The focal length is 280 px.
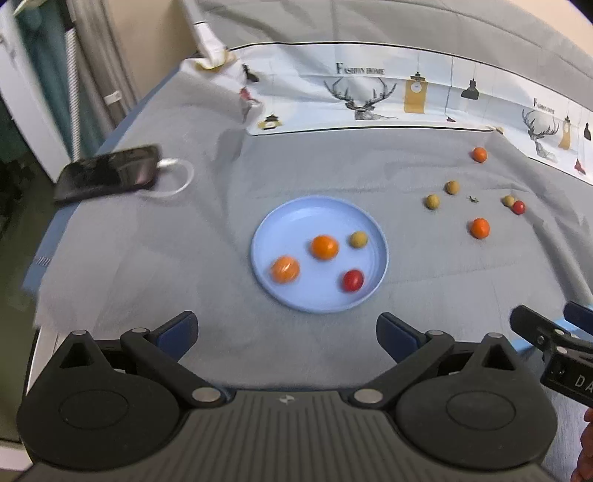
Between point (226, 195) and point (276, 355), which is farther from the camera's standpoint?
point (226, 195)

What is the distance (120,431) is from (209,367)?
254mm

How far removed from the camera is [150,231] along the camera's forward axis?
29.6 cm

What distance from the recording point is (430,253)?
414mm

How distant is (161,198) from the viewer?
31.9 centimetres

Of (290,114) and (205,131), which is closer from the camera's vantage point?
(205,131)

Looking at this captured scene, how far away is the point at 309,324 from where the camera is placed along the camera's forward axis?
0.36 metres

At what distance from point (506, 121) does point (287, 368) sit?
88.3 cm

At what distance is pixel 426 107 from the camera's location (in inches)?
24.48

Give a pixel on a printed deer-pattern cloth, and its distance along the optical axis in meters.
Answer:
(371, 100), 0.631 meters

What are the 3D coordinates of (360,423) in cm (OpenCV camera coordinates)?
(1.5, 3.9, 5.0)

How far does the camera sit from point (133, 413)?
0.155 ft

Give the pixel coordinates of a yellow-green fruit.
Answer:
(358, 239)

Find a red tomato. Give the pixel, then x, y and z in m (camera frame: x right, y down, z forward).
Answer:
(518, 207), at (0.499, -0.088, 0.444)

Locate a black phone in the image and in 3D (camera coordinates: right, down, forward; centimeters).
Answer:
[108,172], at (-23.6, -9.7, 29.2)

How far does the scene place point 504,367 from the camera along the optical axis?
0.218 feet

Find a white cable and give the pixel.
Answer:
[190,175]

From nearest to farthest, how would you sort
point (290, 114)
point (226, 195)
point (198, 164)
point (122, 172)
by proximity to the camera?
point (122, 172) < point (198, 164) < point (226, 195) < point (290, 114)

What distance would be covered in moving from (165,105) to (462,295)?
568 mm

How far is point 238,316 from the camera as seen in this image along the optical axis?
1.079 feet

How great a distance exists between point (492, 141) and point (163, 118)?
2.466 feet

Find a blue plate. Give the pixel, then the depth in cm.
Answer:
[297,223], 44.3 cm

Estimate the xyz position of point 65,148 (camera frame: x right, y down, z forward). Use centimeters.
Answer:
(-82.3, -36.5, 70.8)
